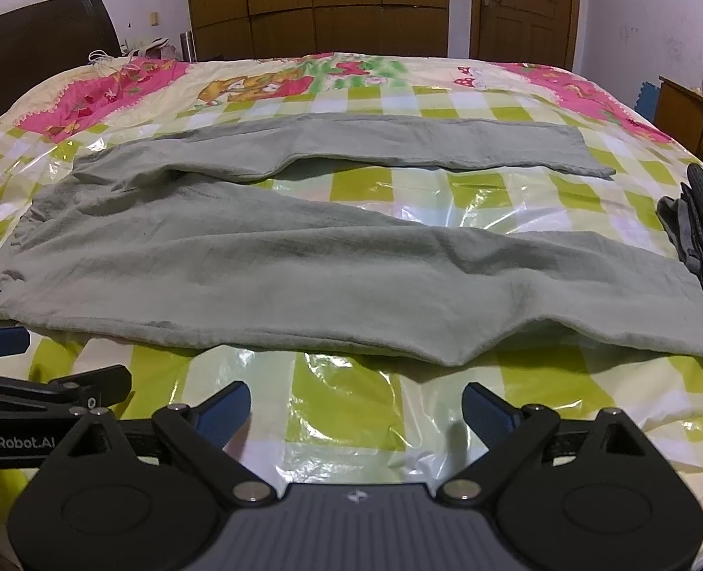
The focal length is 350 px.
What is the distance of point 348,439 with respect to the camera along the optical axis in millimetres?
149

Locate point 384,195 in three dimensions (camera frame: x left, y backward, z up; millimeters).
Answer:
(-29, -306, 79)

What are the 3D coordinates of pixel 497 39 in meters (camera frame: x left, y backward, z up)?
(-1.129, -2.121, 1.936)

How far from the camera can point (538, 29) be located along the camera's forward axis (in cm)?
198.8

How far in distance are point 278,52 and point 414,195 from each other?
224.1cm

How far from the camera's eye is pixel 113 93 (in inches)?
31.73

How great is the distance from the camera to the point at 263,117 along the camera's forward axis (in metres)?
0.501

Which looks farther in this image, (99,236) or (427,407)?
(99,236)

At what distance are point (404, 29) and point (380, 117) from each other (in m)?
1.958

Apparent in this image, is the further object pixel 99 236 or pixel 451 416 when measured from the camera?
pixel 99 236

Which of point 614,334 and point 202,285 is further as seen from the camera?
point 202,285

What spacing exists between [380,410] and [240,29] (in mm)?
2517

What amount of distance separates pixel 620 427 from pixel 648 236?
0.324 m

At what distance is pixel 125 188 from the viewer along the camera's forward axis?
0.309 metres

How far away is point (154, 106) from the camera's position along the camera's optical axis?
2.371 ft

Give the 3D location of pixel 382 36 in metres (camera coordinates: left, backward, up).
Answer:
(-0.192, -1.851, 1.580)

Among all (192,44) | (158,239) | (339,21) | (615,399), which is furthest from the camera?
(339,21)

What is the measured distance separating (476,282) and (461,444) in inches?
4.54

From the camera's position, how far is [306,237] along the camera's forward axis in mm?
250

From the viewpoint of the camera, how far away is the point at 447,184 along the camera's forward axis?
318 mm

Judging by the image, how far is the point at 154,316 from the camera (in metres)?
0.203

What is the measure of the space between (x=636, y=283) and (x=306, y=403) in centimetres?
25.2

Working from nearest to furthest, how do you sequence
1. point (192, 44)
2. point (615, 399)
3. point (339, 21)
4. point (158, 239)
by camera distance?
1. point (615, 399)
2. point (158, 239)
3. point (192, 44)
4. point (339, 21)
